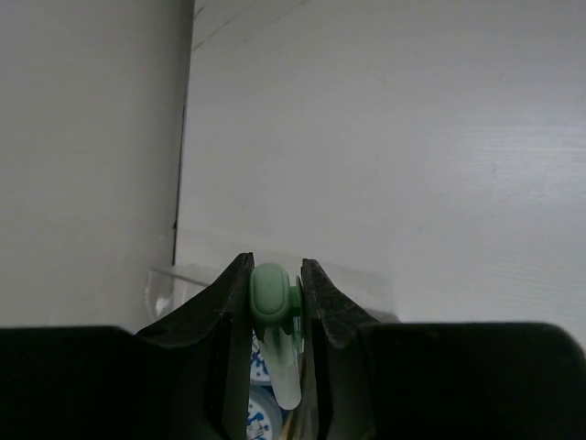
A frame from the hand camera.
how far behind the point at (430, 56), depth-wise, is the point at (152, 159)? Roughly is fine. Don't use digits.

seven centimetres

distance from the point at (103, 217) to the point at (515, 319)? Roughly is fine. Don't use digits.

thirty-nine centimetres

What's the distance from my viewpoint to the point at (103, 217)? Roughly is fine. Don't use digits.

thirty-four centimetres

